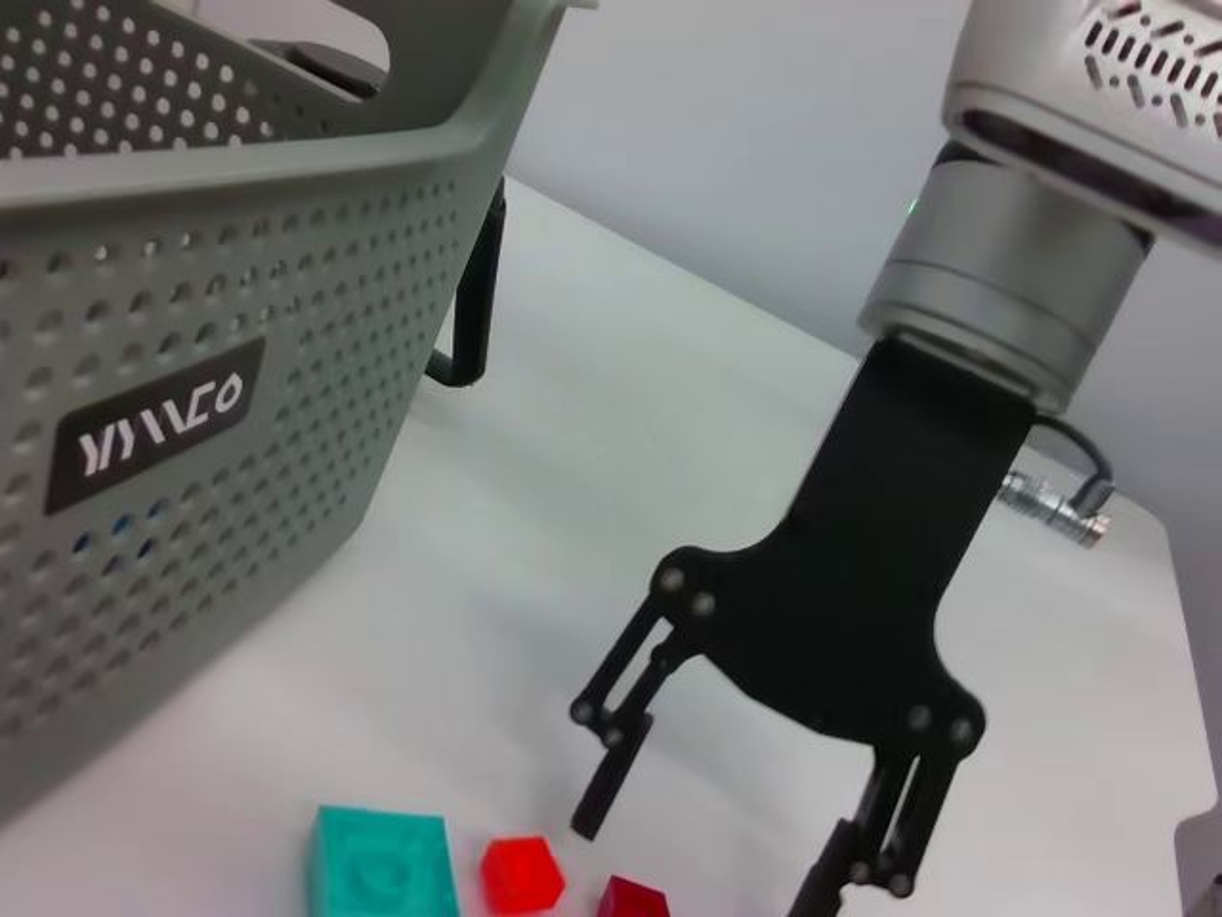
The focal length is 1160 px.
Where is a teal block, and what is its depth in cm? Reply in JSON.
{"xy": [379, 864], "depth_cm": 26.7}
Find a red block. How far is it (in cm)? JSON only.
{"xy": [524, 879], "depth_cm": 28.1}
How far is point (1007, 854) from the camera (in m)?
0.39
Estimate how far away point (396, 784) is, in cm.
30.8
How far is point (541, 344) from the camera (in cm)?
63.0
